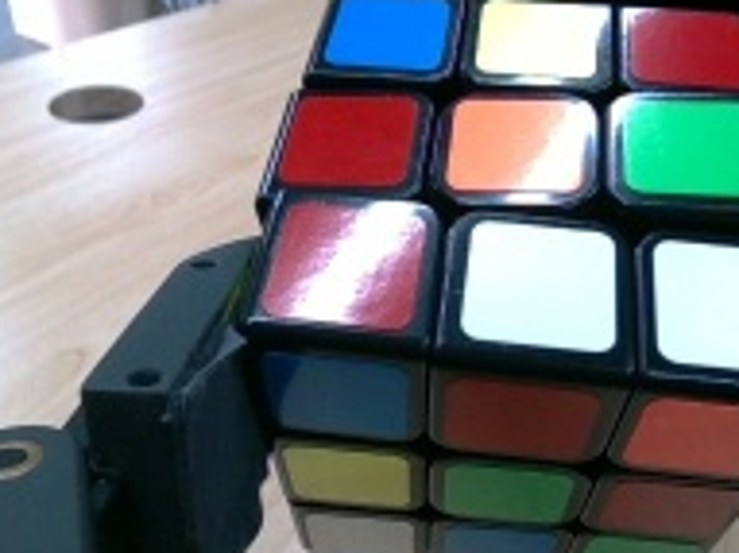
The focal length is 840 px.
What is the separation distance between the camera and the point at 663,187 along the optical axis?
0.086 meters

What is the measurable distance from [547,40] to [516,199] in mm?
24

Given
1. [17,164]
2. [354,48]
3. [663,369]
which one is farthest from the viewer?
[17,164]

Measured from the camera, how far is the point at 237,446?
0.087 m

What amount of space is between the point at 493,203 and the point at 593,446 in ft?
0.091

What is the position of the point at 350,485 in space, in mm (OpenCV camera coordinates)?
(-2, 25, 102)

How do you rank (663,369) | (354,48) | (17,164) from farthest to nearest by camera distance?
(17,164), (354,48), (663,369)

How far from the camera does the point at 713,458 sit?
8.3 centimetres

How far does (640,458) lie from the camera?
8.6cm

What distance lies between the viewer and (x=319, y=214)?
0.090 m

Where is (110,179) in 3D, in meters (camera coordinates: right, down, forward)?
(-0.120, -0.045, 0.401)

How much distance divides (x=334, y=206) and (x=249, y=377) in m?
0.020

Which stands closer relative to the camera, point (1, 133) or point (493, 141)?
point (493, 141)

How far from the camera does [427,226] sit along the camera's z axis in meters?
0.087

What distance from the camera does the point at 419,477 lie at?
0.097 metres

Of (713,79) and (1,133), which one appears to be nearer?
(713,79)

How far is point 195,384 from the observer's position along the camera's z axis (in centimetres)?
7.5

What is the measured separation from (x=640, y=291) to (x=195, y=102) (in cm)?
42.3

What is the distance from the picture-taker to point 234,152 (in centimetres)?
42.8

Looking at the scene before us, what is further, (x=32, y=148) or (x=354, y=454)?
(x=32, y=148)

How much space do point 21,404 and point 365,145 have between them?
224mm

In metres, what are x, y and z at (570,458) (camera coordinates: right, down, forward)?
(0.022, 0.020, 0.089)
